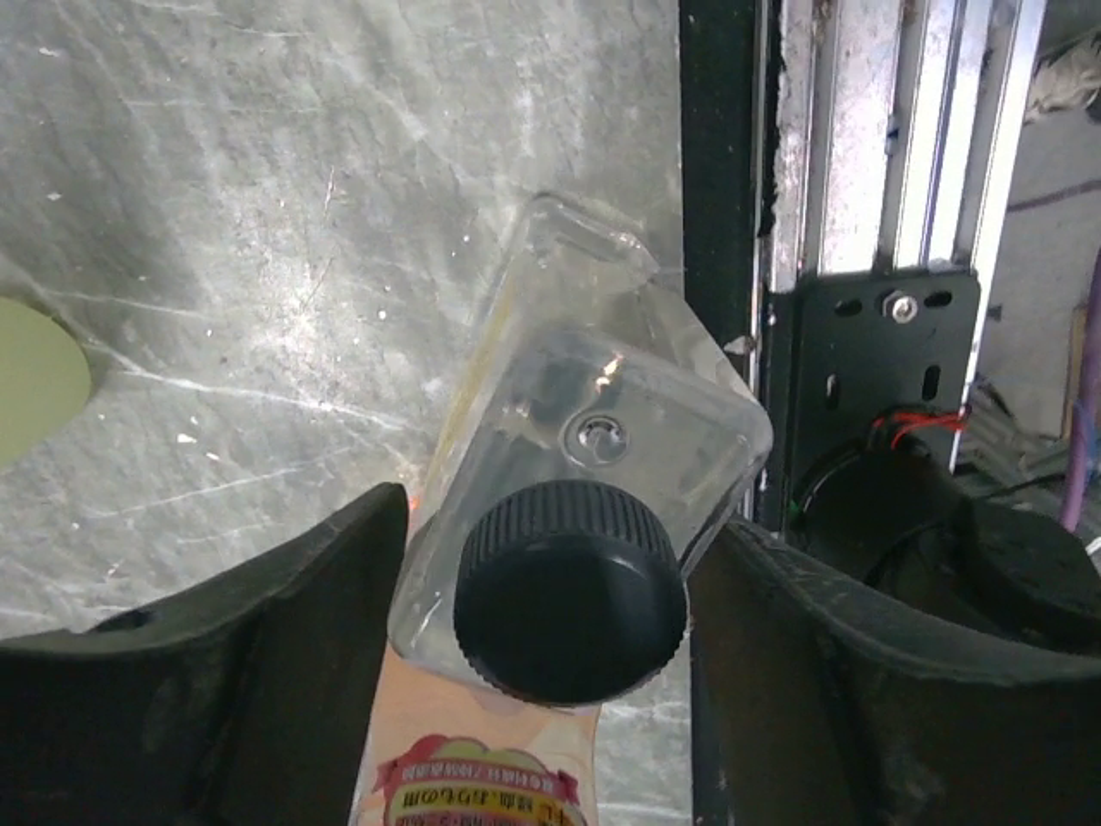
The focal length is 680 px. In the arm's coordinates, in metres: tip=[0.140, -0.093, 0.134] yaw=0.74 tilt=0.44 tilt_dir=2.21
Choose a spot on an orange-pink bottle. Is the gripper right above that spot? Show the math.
Orange-pink bottle: pixel (482, 775)
Spot straight below the gripper: (554, 502)
Error right in the image ≈ -0.019 m
Error up in the image ≈ -0.059 m
Image right, in the arm's axes = (cos(yaw), sin(yaw)) = (cos(0.74), sin(0.74)) = (0.738, 0.674)
Image up, in the arm's axes = (-sin(yaw), cos(yaw)) = (-0.674, 0.738)
Move = error right * image right + error up * image up = -0.019 * (0.738, 0.674) + (-0.059) * (-0.674, 0.738) = (0.026, -0.056) m
New position = tip + move = (0.140, -0.093) + (0.026, -0.056) = (0.166, -0.149) m
Distance to move = sqrt(0.026^2 + (-0.056)^2) = 0.062 m
Lined up (within 0.02 m)? 0.062 >= 0.02, so no
